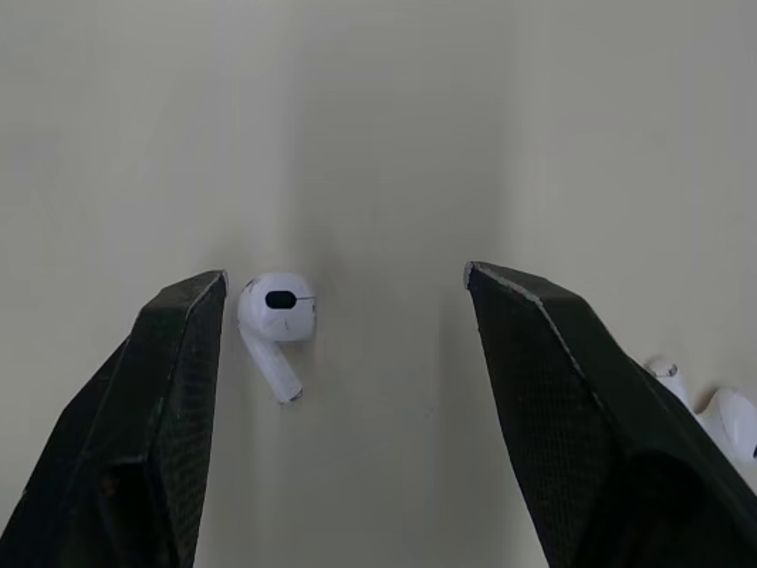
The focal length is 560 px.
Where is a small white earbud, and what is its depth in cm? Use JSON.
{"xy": [276, 313], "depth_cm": 11.8}
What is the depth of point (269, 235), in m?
0.12
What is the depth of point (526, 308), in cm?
7.9
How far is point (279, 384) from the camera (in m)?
0.12
